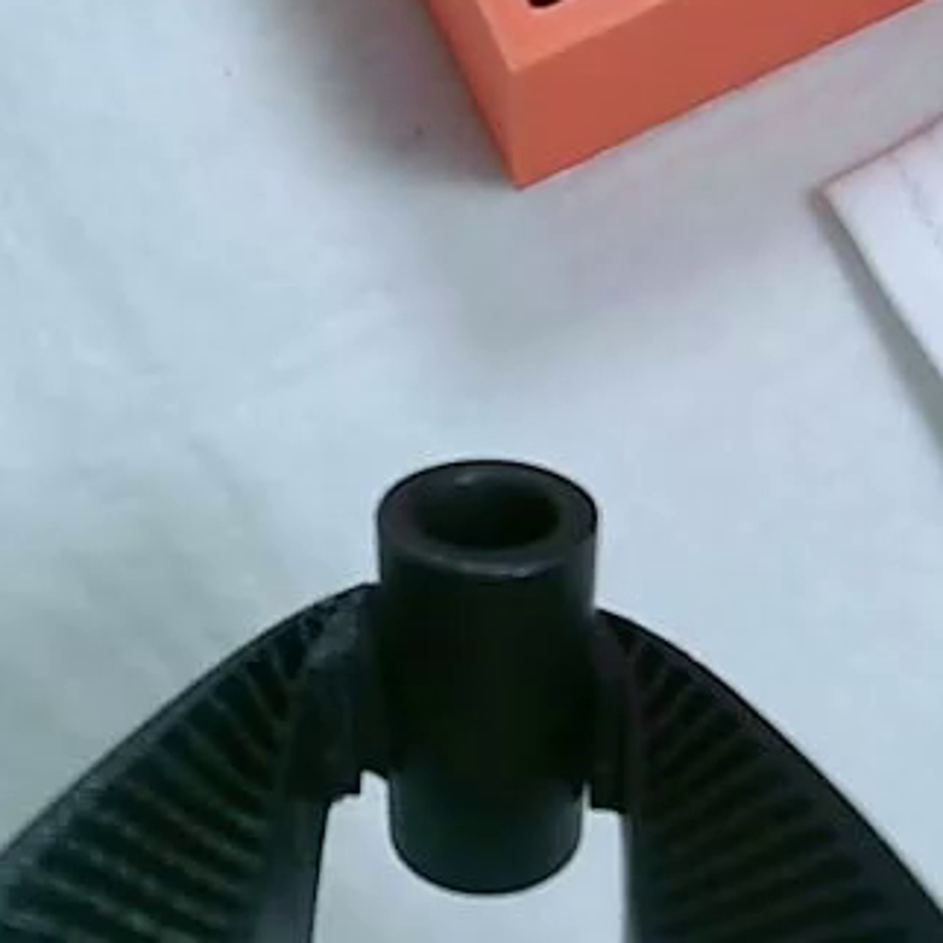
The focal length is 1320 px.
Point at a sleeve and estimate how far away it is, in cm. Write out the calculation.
Pixel: (484, 757)
Opposite edges: (490, 464), (490, 891)
Size in pixels = 891 − 464 = 427 px
Physical size ≈ 4.3 cm
Depth = focal length × physical size / size in pixels = 1320 × 4.3 / 427 = 13.3 cm
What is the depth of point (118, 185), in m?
0.197
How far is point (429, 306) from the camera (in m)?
0.194
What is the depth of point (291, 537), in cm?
19.2
